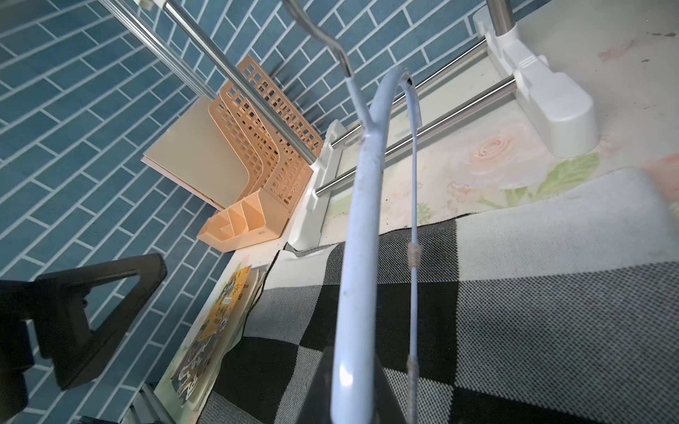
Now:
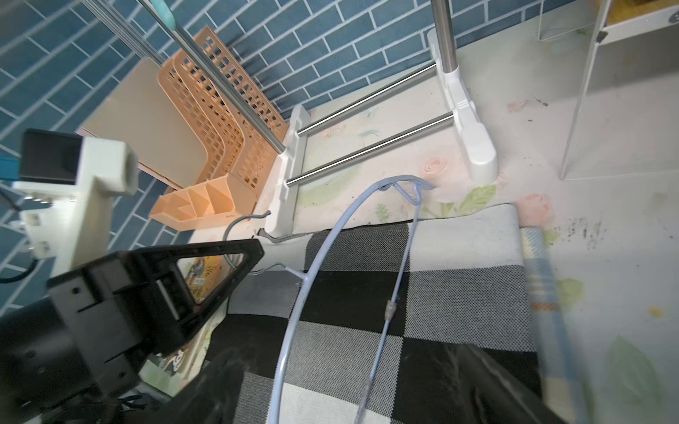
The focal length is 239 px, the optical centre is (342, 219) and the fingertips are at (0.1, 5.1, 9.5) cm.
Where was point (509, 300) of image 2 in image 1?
[673, 331]
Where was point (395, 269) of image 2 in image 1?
[437, 278]
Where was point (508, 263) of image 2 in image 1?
[656, 259]
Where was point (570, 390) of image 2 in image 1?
out of view
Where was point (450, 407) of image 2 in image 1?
out of view
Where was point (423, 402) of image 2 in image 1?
out of view
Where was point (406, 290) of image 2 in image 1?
[454, 309]
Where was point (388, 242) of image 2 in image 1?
[427, 243]
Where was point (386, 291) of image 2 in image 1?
[422, 310]
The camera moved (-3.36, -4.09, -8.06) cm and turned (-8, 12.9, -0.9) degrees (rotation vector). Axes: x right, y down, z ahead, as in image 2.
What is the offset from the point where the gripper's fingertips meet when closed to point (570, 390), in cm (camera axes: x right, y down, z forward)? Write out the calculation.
Same point in image 1: out of view, so can't triangulate
Depth by eye ≈ 19.8 cm
Right of the camera ≈ 18.9 cm
Down from the camera ≈ 13.2 cm
From the fingertips = (right, down, depth) − fingertips = (18.9, 13.2, 19.8) − (0.1, 5.1, 9.5) = (18.8, 8.1, 10.3) cm
Would the fingertips close on that exact spot? no
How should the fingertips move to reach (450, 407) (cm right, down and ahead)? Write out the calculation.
Same point in image 1: out of view, so can't triangulate
Depth by eye ≈ 22.1 cm
Right of the camera ≈ 9.9 cm
Down from the camera ≈ 16.3 cm
From the fingertips = (right, down, depth) − fingertips = (9.9, 16.3, 22.1) − (0.1, 5.1, 9.5) = (9.8, 11.2, 12.6) cm
Would the fingertips close on that exact spot? no
